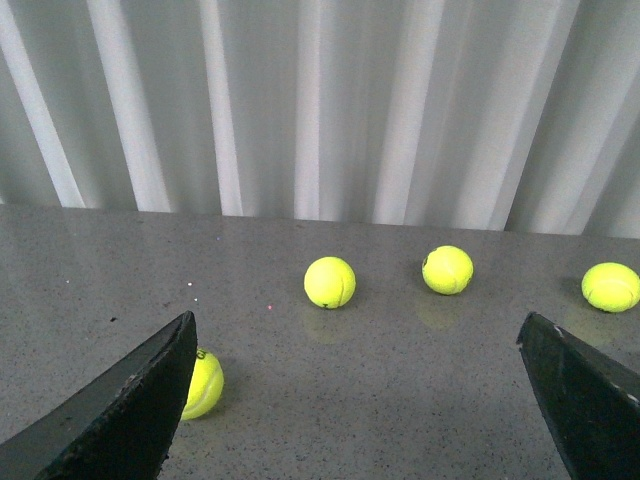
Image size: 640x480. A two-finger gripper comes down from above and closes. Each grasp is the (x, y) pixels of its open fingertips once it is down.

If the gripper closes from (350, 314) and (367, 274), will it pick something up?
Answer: No

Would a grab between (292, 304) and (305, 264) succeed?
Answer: No

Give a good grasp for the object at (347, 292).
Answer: [[298, 279], [361, 288]]

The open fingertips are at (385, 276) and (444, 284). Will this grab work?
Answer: No

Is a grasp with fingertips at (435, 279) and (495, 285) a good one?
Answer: No

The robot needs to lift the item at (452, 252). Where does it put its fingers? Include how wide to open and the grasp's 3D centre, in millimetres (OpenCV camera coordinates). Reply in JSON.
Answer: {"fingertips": [[418, 269], [476, 276]], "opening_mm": 80, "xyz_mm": [181, 38, 564]}

